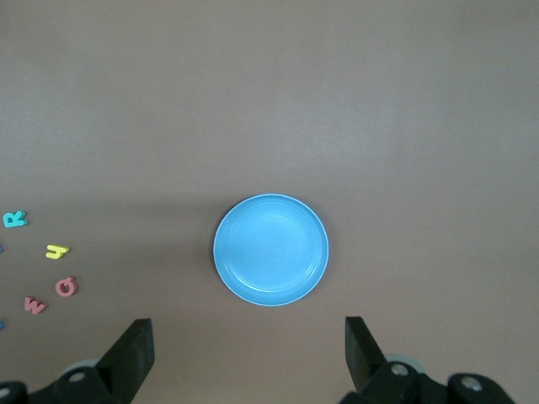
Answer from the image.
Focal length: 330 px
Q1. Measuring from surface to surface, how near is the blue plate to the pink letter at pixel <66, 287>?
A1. Approx. 25.6 cm

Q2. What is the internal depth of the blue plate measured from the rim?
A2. Approx. 1.9 cm

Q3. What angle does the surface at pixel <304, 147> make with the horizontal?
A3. Approx. 0 degrees

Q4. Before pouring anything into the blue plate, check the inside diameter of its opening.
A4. Approx. 18.6 cm

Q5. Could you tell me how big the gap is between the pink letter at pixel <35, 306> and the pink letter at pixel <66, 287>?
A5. Approx. 3.1 cm

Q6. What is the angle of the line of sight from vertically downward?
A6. Approx. 7 degrees

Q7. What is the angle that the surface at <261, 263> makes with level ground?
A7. Approx. 1 degree

